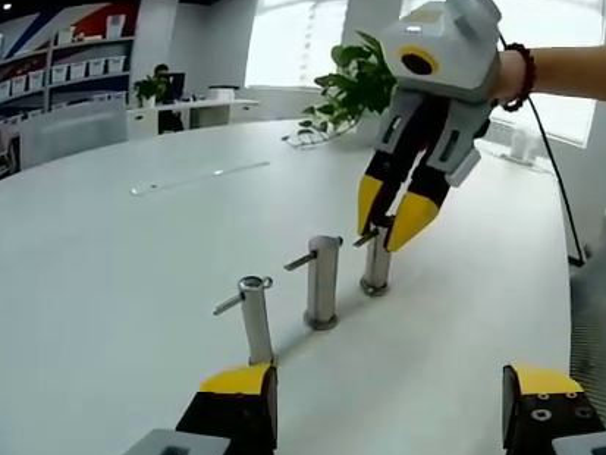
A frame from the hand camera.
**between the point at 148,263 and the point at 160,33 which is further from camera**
the point at 160,33

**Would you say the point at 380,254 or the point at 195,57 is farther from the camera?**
the point at 195,57

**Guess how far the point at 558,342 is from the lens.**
about 17.6 cm

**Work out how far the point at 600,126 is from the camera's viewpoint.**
about 135.1 cm

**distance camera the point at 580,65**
about 16.5 cm

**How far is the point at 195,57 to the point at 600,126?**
about 580.0 cm

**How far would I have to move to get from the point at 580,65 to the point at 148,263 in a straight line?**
about 45.1 cm

